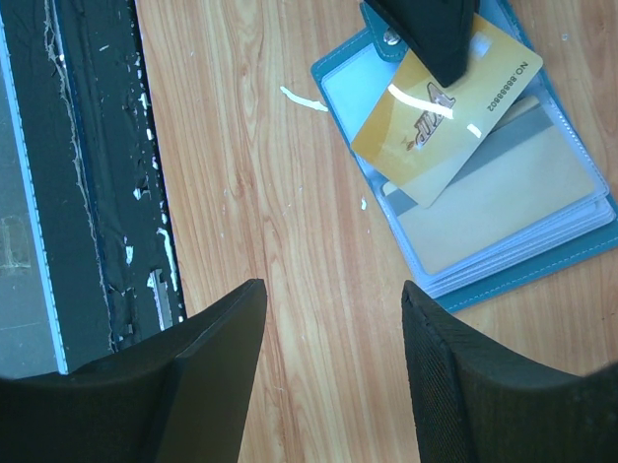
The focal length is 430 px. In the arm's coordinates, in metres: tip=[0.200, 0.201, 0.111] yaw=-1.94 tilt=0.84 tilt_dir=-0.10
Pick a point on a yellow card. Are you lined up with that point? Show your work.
Yellow card: pixel (427, 127)
Spot straight below the gripper: (386, 257)
Error right in the picture ≈ 0.025 m
Error up in the picture ≈ 0.068 m
Picture right, in the arm's axes = (cos(yaw), sin(yaw)) = (cos(-1.94), sin(-1.94)) = (-0.361, -0.933)
Picture up, in the arm's axes = (-sin(yaw), cos(yaw)) = (0.933, -0.361)
Move = error right × picture right + error up × picture up = 0.025 × (-0.361, -0.933) + 0.068 × (0.933, -0.361) = (0.054, -0.048) m
Target = tip + move = (0.200, 0.201) + (0.054, -0.048) = (0.254, 0.153) m
Distance to move = √(0.054² + (-0.048)²) = 0.072 m
Lined up (within 0.02 m)? 0.072 ≥ 0.02, so no
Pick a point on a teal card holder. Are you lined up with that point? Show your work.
Teal card holder: pixel (603, 238)
Spot straight below the gripper: (386, 257)
Error right in the picture ≈ 0.107 m
Error up in the picture ≈ 0.014 m
Picture right, in the arm's axes = (cos(yaw), sin(yaw)) = (cos(-1.94), sin(-1.94)) = (-0.361, -0.933)
Picture up, in the arm's axes = (-sin(yaw), cos(yaw)) = (0.933, -0.361)
Move = error right × picture right + error up × picture up = 0.107 × (-0.361, -0.933) + 0.014 × (0.933, -0.361) = (-0.026, -0.105) m
Target = tip + move = (0.200, 0.201) + (-0.026, -0.105) = (0.174, 0.096) m
Distance to move = √((-0.026)² + (-0.105)²) = 0.108 m
Lined up (within 0.02 m)? 0.108 ≥ 0.02, so no
